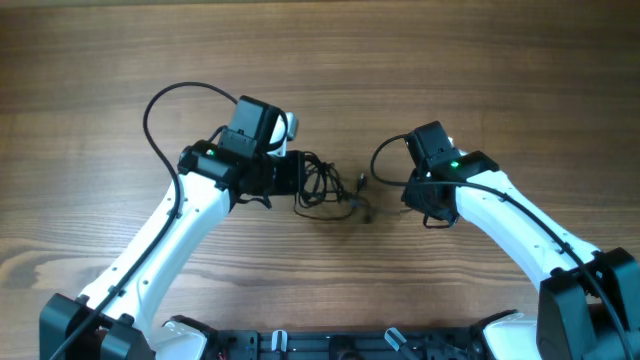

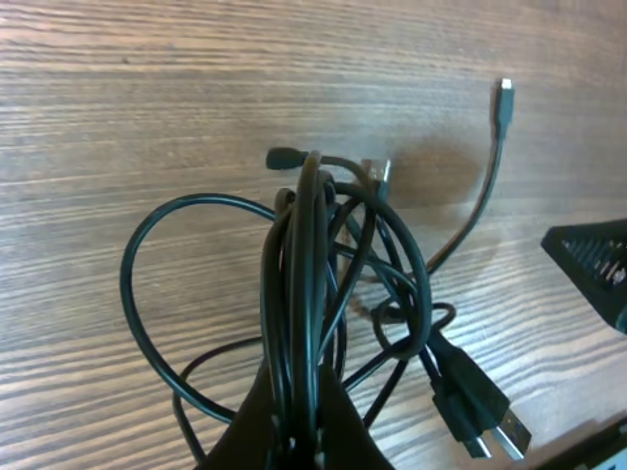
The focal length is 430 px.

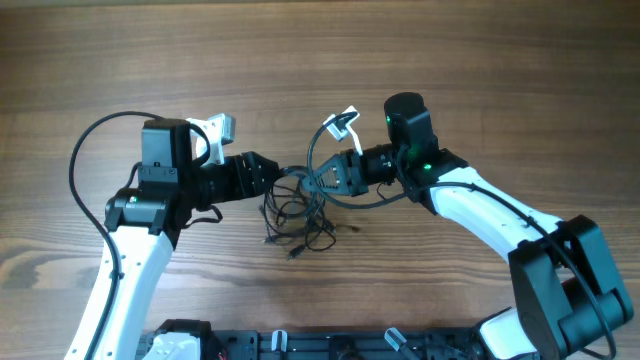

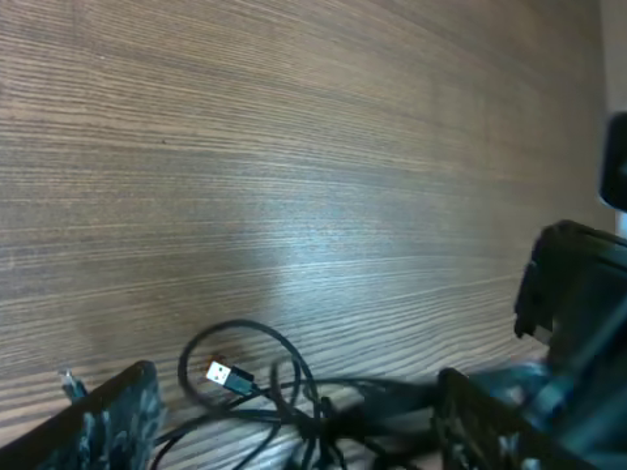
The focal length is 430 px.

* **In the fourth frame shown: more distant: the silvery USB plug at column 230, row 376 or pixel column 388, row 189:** pixel column 388, row 189
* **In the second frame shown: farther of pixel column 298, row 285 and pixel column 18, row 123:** pixel column 18, row 123
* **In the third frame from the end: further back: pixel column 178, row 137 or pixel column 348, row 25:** pixel column 348, row 25
